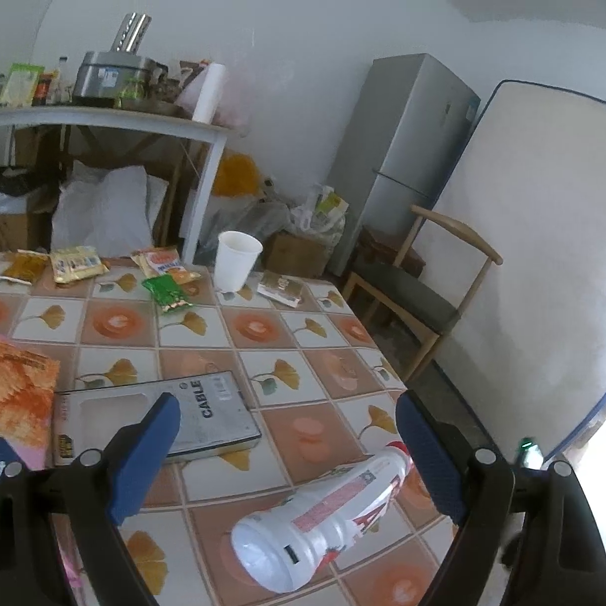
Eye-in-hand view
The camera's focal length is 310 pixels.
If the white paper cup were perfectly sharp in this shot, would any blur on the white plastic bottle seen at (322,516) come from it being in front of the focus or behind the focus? in front of the focus
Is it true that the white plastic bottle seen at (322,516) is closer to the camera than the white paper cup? yes
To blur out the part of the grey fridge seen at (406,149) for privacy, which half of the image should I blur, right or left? right
